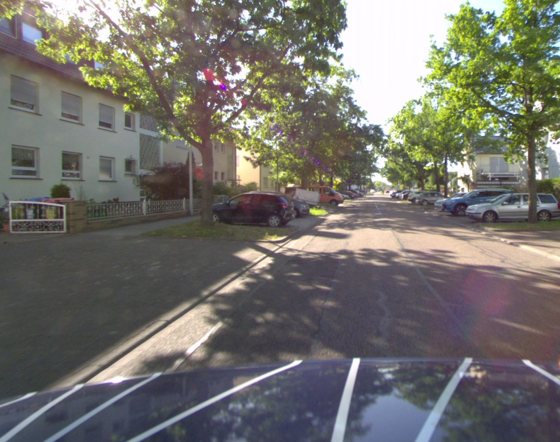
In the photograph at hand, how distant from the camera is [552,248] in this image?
814cm

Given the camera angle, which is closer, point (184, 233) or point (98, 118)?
point (184, 233)

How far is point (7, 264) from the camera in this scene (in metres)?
8.55

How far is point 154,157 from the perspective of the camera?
79.7 ft

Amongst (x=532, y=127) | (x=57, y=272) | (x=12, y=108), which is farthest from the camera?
(x=12, y=108)

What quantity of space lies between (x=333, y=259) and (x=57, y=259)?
20.6 feet

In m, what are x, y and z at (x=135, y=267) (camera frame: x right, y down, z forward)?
(-2.93, 0.95, 8.17)

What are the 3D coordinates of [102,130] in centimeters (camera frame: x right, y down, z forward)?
(-901, -495, 2008)

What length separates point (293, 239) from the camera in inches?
479

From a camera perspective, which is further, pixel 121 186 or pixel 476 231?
pixel 121 186

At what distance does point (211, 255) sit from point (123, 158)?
1482 cm

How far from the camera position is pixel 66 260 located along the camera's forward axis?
29.1ft

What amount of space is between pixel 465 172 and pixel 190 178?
38.3m

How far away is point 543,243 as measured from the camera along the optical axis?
9.01 metres

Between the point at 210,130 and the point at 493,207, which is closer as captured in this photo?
the point at 210,130

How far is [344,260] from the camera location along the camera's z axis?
316 inches

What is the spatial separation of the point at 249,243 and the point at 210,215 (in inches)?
119

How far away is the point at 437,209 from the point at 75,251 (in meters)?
21.5

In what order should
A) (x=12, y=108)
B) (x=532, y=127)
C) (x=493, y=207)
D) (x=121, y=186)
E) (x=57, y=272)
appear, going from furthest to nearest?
1. (x=121, y=186)
2. (x=12, y=108)
3. (x=493, y=207)
4. (x=532, y=127)
5. (x=57, y=272)

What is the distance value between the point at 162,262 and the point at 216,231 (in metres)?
4.26

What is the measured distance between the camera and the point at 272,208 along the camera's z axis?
564 inches

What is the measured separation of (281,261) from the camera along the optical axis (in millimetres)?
8480

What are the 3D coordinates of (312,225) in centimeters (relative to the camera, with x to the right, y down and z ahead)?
(180, 20, 1671)
